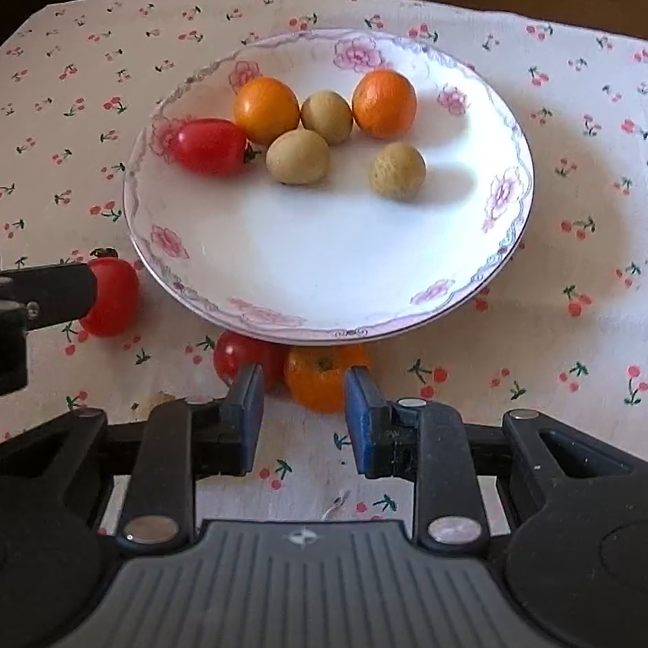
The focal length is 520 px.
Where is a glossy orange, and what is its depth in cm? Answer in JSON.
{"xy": [268, 108], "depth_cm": 24.4}
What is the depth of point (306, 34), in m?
0.272
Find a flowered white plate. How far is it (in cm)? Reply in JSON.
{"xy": [330, 261], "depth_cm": 22.7}
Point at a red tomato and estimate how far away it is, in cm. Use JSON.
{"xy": [206, 145], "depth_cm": 23.9}
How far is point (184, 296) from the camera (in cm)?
19.0
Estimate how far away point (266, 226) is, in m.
0.240
